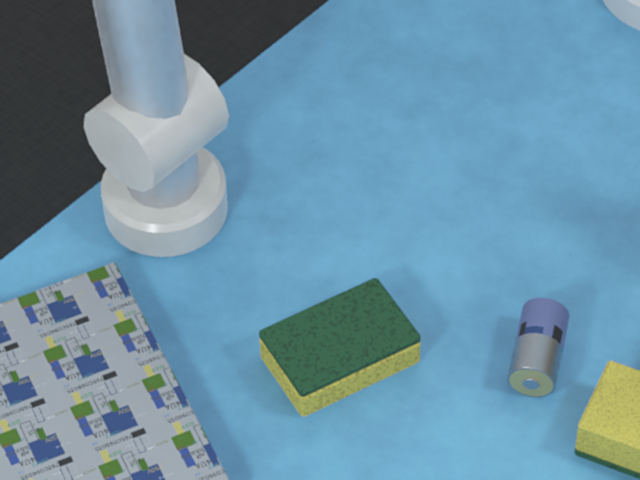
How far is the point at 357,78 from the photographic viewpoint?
1.63 m

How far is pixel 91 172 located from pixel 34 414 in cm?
120.5

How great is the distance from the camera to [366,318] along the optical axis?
4.747 ft

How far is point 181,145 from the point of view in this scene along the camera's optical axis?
1.45m

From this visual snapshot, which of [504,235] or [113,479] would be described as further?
[504,235]

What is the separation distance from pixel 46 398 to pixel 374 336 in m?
0.22

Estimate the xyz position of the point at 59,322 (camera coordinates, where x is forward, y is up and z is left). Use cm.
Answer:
(145.5, -5.6, 17.8)

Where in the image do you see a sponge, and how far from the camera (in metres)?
(339,346), 1.432 metres

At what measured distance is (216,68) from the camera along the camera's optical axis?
2.70m

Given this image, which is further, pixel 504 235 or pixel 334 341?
pixel 504 235

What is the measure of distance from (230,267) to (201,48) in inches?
48.80

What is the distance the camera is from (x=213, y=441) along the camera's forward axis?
1.42 metres

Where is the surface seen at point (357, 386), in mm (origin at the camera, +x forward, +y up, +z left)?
(1438, -99, -25)

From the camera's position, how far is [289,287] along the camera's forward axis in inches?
59.16

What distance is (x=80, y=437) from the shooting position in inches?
54.90

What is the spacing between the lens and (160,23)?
1382 millimetres

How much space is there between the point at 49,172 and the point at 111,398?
1.21 metres
